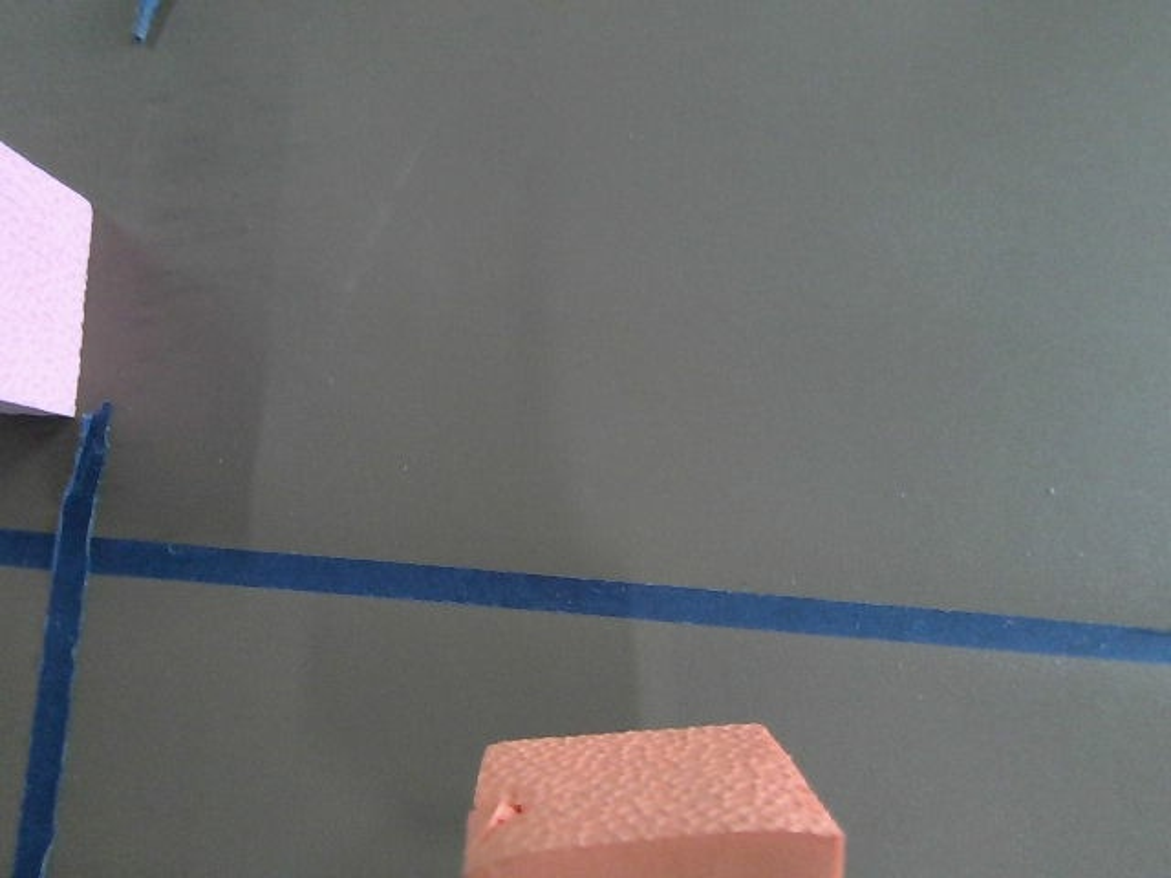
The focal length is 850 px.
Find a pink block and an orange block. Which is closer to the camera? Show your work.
Pink block: at (37, 293), depth ≈ 21.6 cm
Orange block: at (650, 805), depth ≈ 13.5 cm
Comparison: 13.5 < 21.6
Answer: orange block
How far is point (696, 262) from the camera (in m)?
0.25
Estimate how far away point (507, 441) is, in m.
0.24
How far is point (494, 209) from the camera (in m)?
0.25
